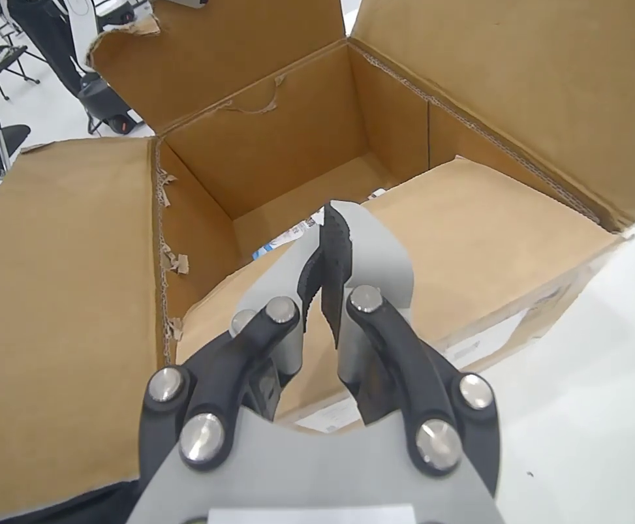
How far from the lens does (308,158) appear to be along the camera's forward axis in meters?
0.417

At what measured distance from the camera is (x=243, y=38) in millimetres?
288

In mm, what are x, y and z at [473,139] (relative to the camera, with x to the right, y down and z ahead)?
(107, -84, 206)

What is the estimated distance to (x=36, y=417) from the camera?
0.494 feet

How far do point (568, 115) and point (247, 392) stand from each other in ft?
0.647

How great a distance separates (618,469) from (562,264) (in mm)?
189

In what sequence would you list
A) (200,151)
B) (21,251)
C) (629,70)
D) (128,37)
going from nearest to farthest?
(629,70)
(21,251)
(128,37)
(200,151)

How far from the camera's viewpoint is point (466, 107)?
0.658ft

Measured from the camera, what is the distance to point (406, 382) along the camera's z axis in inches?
2.76

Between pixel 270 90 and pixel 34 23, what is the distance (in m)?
2.007

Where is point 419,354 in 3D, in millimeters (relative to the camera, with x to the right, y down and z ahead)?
(23, 22, 75)

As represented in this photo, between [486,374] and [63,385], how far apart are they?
11.43 inches

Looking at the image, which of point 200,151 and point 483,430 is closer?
point 483,430

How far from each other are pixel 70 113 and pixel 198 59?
3.050 metres

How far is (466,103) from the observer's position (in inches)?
7.83

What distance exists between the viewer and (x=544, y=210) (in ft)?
0.524

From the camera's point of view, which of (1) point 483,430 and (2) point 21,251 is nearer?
(1) point 483,430

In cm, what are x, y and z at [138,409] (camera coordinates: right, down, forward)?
(-8.6, 7.1, 15.7)

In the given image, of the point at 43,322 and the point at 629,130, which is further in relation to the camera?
the point at 43,322

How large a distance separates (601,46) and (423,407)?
0.191 m

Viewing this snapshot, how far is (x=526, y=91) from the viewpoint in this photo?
16.5cm

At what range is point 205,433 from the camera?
61mm

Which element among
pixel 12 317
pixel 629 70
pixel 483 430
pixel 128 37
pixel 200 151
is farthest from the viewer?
pixel 200 151
